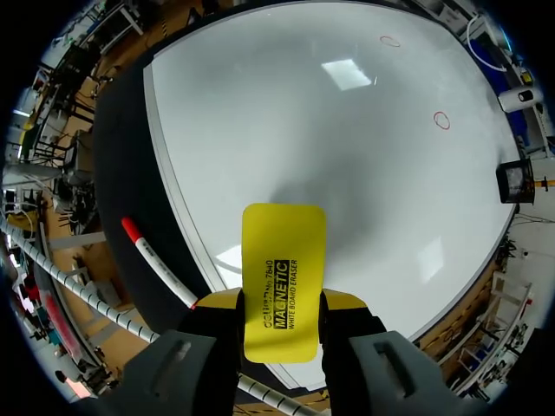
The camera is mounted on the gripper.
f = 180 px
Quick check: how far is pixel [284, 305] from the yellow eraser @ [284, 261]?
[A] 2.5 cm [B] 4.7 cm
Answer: [A]
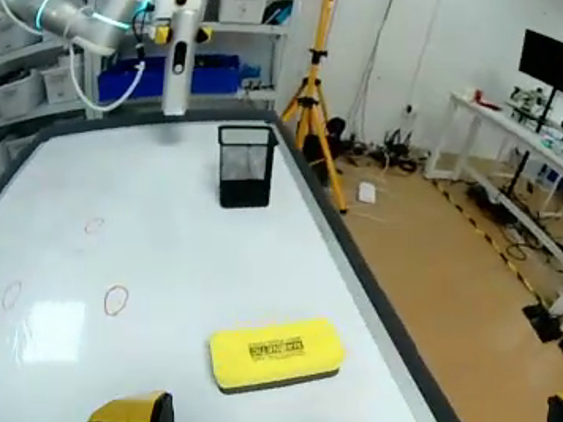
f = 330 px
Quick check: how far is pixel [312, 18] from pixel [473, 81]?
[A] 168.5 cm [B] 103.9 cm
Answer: [A]
